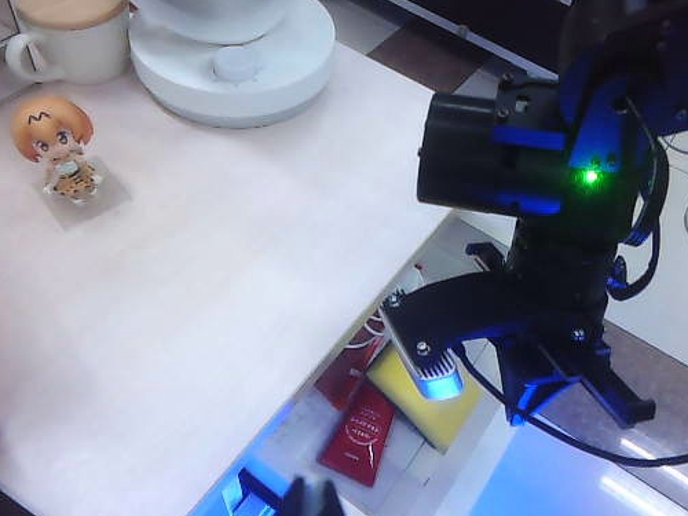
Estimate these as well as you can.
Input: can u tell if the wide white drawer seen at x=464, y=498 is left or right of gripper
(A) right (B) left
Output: (A) right
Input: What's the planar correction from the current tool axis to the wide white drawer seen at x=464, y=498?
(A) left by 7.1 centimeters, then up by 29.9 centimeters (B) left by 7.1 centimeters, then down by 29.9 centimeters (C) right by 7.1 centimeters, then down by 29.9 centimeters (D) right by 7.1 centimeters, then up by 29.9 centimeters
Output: (C) right by 7.1 centimeters, then down by 29.9 centimeters
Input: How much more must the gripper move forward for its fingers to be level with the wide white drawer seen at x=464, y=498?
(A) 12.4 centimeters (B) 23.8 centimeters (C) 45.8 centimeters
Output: (B) 23.8 centimeters
